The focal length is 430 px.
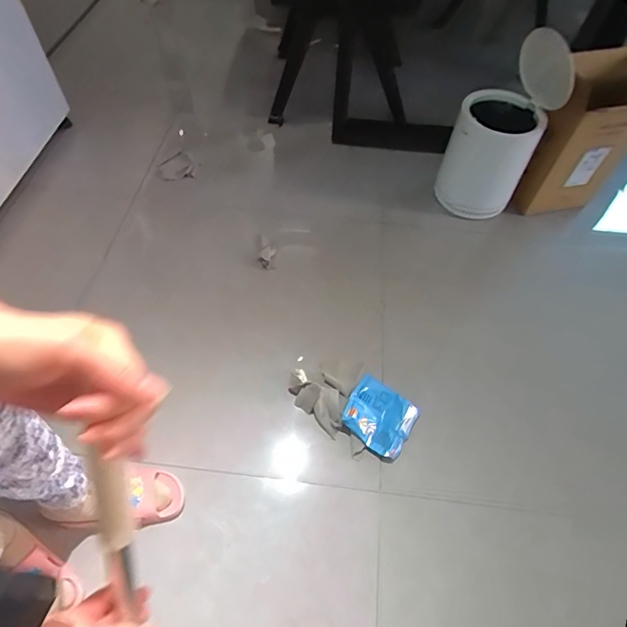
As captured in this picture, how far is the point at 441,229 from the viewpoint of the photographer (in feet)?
4.52

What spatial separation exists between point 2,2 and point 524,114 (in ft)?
4.92

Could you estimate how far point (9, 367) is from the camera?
9.64 inches

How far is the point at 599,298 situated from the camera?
135.2cm

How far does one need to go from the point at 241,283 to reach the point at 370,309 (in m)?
0.53

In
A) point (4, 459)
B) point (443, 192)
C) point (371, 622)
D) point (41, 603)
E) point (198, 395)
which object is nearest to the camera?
point (41, 603)

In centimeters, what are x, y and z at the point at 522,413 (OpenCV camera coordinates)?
(70.9, 33.8, 147.5)

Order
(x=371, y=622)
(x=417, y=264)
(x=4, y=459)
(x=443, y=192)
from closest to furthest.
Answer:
(x=4, y=459) < (x=371, y=622) < (x=443, y=192) < (x=417, y=264)

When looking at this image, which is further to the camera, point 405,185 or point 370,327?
point 370,327

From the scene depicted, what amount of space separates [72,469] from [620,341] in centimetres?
149.3

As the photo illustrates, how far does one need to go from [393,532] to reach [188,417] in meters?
0.50

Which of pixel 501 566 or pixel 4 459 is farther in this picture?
pixel 501 566

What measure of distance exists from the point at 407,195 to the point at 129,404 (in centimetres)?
130.7

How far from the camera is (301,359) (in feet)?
3.52

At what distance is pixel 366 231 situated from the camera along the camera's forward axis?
1.53 m

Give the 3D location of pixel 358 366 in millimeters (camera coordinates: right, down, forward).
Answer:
(110, 130, 1067)

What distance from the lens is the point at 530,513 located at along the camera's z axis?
0.89m

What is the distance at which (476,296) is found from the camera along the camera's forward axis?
1476mm

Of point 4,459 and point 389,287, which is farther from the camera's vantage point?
point 389,287

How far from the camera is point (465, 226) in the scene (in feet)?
4.52

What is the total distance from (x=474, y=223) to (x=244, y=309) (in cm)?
77.6

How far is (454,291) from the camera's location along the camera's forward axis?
1.48 meters

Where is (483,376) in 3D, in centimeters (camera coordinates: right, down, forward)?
(59.9, 22.2, 153.0)
